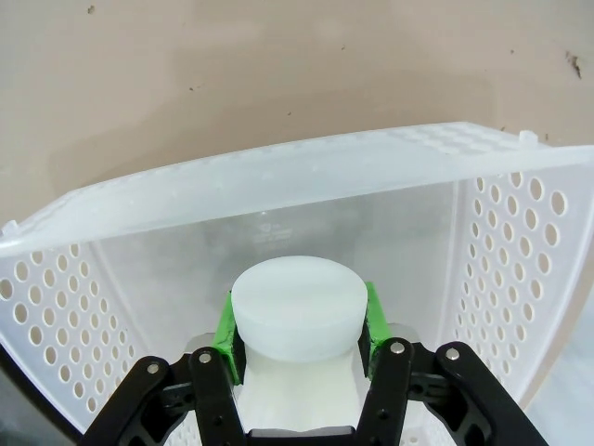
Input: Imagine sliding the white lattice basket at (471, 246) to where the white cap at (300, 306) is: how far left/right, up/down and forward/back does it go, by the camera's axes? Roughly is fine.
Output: Left 3 inches; down 1 inch; back 2 inches
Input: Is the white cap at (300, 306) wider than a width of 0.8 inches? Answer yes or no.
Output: Yes
